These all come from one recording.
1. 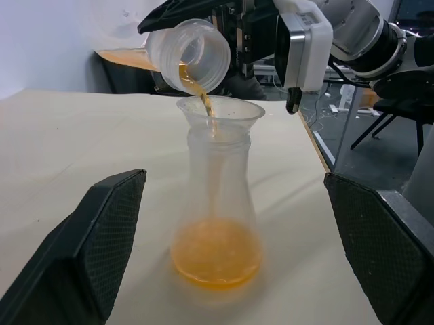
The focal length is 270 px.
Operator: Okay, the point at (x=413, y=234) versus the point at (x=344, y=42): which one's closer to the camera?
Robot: the point at (x=413, y=234)
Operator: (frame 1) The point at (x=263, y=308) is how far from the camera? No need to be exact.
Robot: approximately 0.20 m
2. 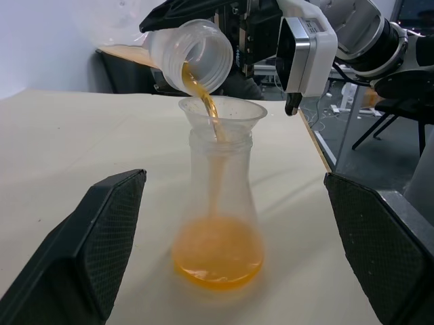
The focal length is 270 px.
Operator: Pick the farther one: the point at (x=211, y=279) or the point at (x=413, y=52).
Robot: the point at (x=413, y=52)
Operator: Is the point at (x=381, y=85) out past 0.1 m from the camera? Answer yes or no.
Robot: yes
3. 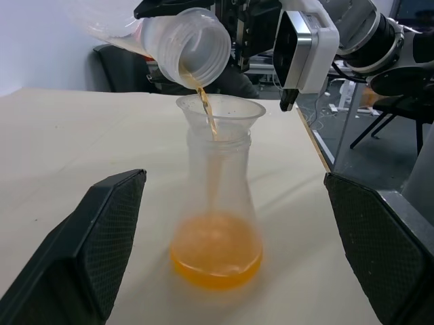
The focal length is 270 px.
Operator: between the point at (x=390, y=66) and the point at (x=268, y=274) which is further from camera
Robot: the point at (x=390, y=66)
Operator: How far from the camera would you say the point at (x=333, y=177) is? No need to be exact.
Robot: approximately 0.10 m
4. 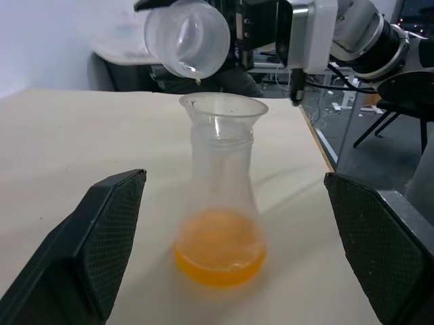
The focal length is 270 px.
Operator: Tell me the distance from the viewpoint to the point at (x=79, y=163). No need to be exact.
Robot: approximately 0.38 m
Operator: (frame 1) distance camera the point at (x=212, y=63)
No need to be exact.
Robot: approximately 0.18 m
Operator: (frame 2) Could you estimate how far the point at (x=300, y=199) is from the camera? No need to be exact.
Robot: approximately 0.32 m
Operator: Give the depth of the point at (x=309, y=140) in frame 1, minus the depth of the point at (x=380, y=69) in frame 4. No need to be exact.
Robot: 0.19 m
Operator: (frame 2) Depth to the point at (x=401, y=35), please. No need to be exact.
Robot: approximately 0.28 m
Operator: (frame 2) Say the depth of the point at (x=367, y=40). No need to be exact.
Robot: approximately 0.26 m
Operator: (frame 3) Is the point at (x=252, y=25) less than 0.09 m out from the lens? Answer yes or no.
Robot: no
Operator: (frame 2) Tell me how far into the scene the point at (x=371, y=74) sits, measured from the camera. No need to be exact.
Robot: approximately 0.30 m
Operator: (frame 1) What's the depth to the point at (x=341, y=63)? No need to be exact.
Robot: approximately 0.30 m
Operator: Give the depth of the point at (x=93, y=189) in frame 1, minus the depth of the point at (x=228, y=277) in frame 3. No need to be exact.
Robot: -0.14 m
